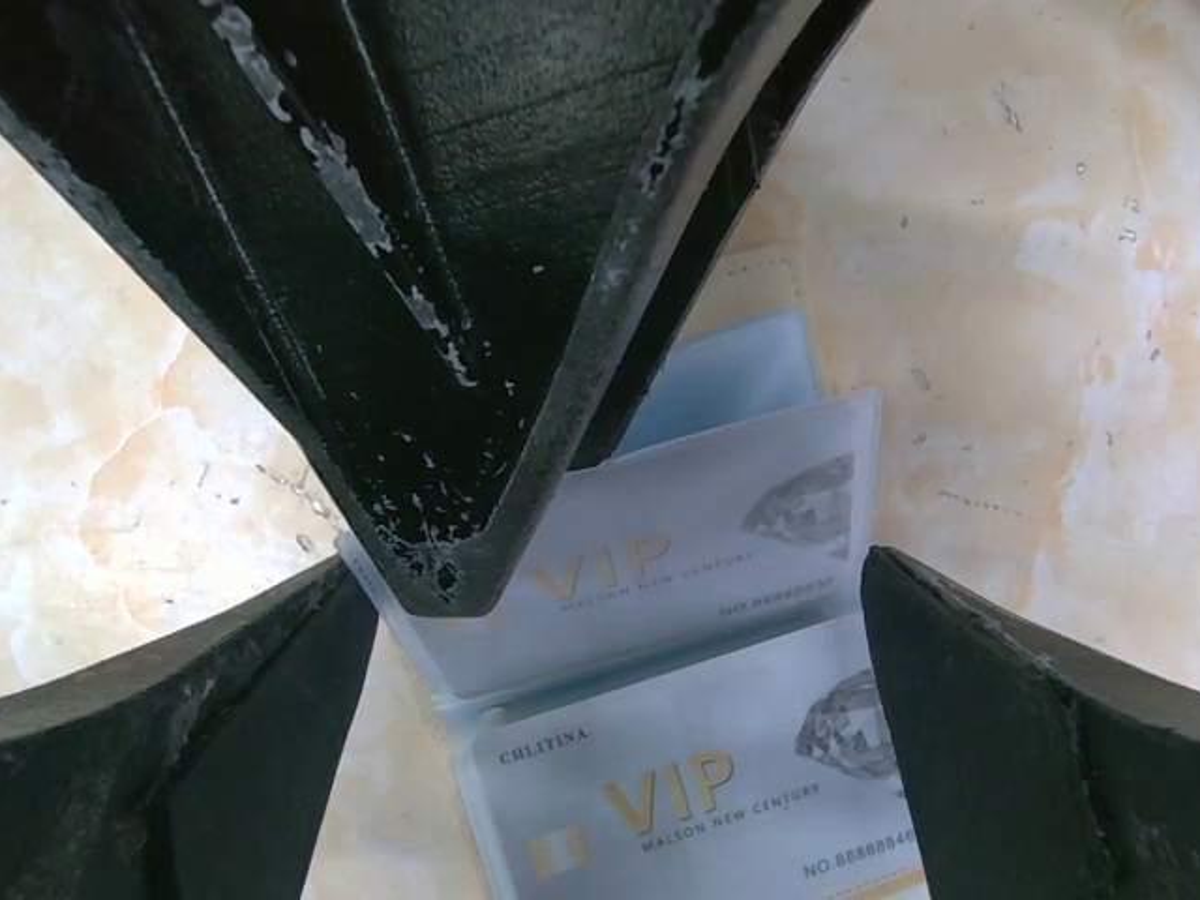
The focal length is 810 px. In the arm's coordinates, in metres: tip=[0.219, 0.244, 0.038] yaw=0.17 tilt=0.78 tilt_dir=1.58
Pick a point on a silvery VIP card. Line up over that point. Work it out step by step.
Silvery VIP card: at (698, 786)
Spot straight below the gripper: (614, 557)
Offset right in the image ≈ 0.017 m
Offset up in the image ≈ -0.049 m
Image right, in the arm's axes = (cos(yaw), sin(yaw)) = (cos(0.17), sin(0.17)) = (0.986, 0.169)
Image up, in the arm's axes = (-sin(yaw), cos(yaw)) = (-0.169, 0.986)
Move = offset right × image right + offset up × image up = 0.017 × (0.986, 0.169) + (-0.049) × (-0.169, 0.986) = (0.025, -0.045) m
Goal = tip + move = (0.219, 0.244) + (0.025, -0.045) = (0.244, 0.199) m
Length of the move = √(0.025² + (-0.045)²) = 0.051 m
Lined up already (within 0.02 m)? 0.051 ≥ 0.02, so no
